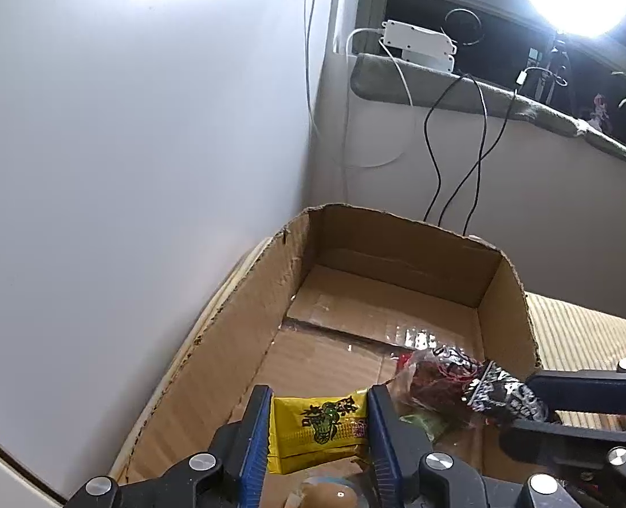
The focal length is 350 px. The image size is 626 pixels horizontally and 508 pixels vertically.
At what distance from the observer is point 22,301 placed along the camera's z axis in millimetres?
99

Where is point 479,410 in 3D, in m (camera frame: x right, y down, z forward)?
(0.062, 0.056, 0.111)

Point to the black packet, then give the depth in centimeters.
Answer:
(505, 397), 11.3 centimeters

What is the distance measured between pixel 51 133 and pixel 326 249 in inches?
9.52

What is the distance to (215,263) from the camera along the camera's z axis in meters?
0.296

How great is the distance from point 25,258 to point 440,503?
15.1 centimetres

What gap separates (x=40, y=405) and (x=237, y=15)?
0.899ft

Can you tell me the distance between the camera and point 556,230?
571mm

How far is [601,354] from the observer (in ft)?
0.830

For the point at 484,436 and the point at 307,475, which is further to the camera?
the point at 484,436

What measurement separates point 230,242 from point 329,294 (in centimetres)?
11.0

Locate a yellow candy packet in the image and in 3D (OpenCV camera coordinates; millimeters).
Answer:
[319,428], at (2, 54, 101)

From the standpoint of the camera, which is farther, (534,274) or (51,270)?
(534,274)

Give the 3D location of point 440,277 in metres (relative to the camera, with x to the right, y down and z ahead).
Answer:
(0.109, 0.018, 0.288)

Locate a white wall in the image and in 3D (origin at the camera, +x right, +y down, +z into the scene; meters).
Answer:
(70, 154), at (-0.097, -0.044, 0.114)

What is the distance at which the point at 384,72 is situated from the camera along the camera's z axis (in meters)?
0.525

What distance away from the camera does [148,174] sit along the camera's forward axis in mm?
176

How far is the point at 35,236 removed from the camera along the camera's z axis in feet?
0.338

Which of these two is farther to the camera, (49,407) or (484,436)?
(484,436)

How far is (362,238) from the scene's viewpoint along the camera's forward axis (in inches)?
11.71

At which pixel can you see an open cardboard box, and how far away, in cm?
[402,245], 28.9 cm

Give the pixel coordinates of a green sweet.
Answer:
(428, 423)
